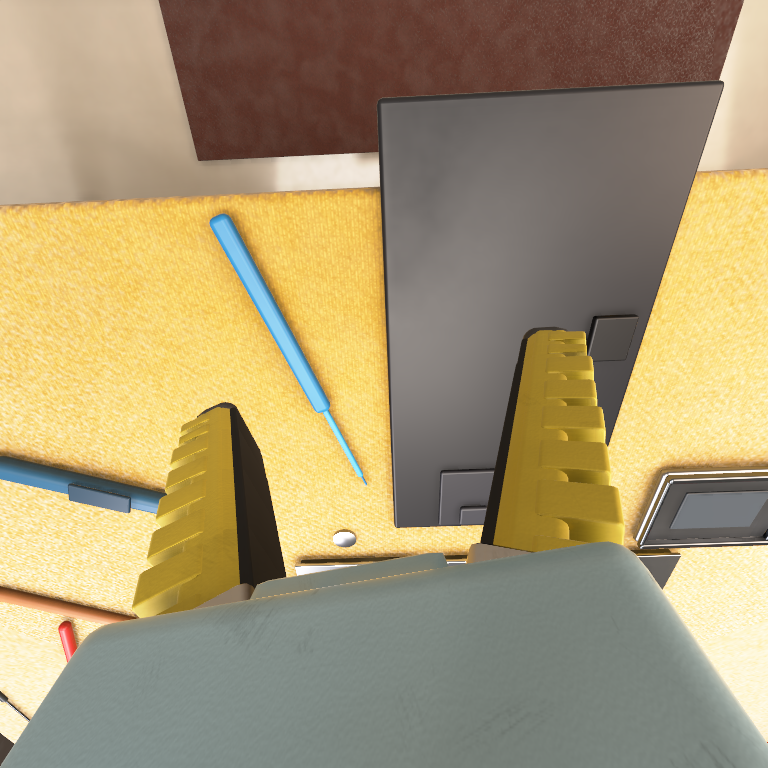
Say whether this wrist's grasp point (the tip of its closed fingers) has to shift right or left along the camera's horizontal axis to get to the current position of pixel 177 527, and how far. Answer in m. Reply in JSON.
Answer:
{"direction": "left", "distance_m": 0.046}

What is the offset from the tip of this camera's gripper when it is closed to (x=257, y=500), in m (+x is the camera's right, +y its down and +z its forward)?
(-0.035, 0.027, -0.037)

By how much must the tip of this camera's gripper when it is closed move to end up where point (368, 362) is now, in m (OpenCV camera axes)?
(-0.013, -0.025, 0.186)

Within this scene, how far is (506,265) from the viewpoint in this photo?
279 mm

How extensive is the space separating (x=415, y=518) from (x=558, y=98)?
1.272ft

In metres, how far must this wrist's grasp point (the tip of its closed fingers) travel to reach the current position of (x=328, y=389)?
0.21

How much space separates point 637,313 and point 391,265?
0.675ft

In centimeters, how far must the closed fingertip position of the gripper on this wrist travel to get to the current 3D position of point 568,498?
8.5

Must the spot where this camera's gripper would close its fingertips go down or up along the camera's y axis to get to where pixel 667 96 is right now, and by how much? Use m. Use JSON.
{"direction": "up", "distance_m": 0.188}

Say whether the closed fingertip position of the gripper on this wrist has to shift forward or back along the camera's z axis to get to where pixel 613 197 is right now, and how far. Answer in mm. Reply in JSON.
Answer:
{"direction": "forward", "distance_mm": 116}

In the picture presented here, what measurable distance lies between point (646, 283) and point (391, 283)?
7.92 inches

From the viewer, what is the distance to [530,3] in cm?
74.5

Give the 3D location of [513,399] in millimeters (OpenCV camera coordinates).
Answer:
(34, 4, 97)

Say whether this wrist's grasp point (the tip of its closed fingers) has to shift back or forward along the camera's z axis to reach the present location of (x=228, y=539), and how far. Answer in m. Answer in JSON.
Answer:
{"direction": "back", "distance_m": 0.062}

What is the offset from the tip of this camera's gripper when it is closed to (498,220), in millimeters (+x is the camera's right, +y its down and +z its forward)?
(85, -124, 123)

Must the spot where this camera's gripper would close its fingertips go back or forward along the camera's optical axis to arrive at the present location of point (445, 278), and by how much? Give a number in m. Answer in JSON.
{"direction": "forward", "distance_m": 0.143}

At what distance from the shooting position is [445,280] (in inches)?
11.19

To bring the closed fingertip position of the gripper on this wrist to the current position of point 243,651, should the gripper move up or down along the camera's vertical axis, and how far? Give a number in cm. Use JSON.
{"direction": "down", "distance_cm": 2.7}

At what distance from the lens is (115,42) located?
77.7cm

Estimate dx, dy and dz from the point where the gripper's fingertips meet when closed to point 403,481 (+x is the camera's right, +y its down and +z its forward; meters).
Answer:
(0.022, 0.098, 0.245)
